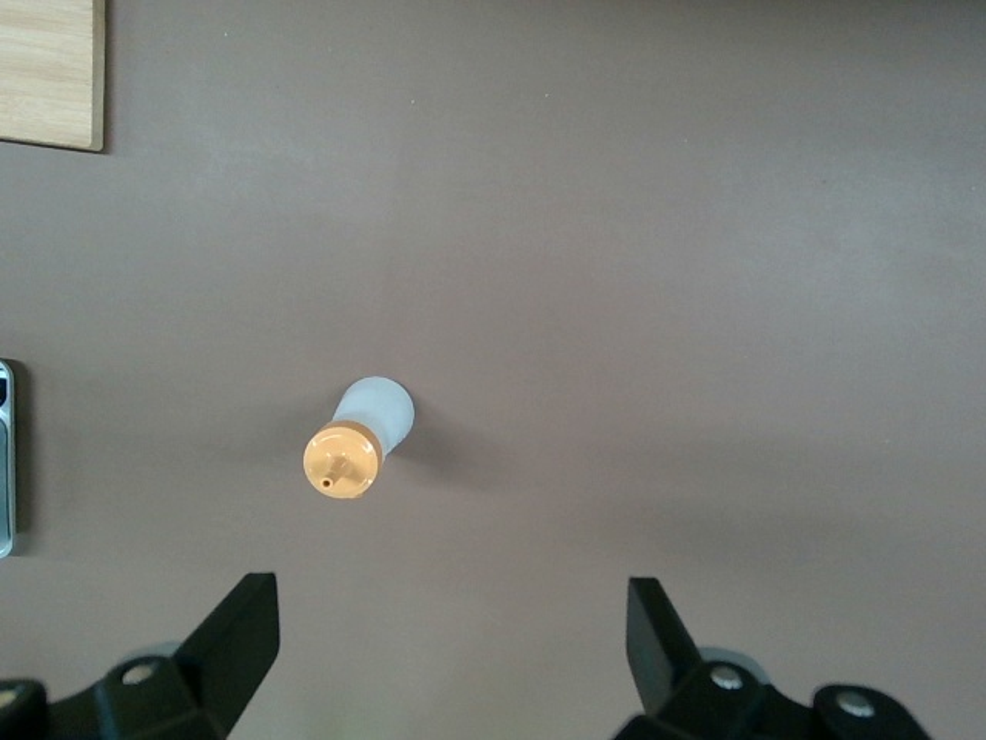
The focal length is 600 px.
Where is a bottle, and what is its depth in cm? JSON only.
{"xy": [347, 450], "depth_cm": 41.6}
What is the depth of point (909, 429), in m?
0.569
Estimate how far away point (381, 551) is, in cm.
60.1
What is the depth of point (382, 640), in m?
0.618
